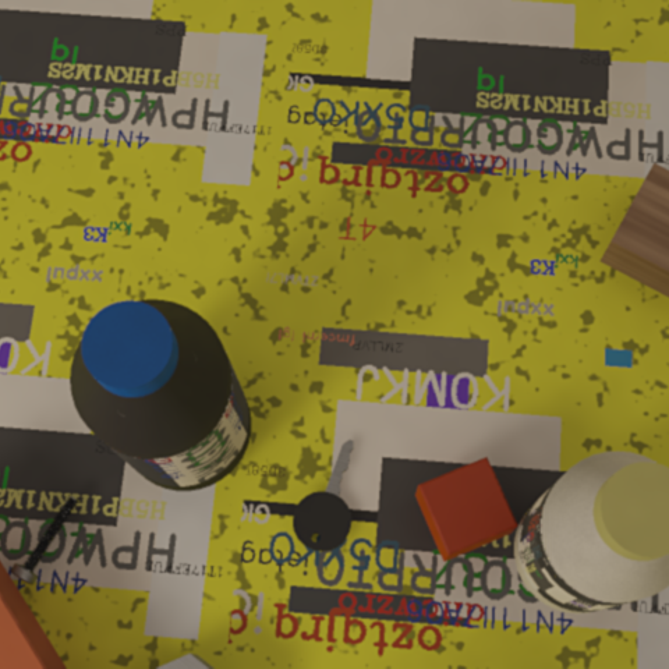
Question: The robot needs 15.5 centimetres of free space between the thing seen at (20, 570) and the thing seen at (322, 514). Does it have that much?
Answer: no

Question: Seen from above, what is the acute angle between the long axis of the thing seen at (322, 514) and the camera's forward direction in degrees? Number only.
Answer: 6

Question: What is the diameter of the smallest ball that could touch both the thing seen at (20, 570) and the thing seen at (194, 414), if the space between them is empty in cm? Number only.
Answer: 2.6

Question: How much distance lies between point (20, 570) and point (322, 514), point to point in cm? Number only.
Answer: 12.7

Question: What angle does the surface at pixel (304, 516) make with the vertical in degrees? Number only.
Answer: 90

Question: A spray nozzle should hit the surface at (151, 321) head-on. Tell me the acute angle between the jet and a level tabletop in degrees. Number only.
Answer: 90

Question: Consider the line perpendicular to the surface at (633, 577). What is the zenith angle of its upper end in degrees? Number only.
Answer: 64

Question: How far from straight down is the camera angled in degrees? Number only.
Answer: 16

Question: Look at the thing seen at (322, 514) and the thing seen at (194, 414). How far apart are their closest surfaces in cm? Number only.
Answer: 3.2

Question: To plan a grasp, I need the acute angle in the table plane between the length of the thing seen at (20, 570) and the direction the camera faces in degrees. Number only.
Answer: 36

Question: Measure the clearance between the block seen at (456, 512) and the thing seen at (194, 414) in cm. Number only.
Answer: 7.6

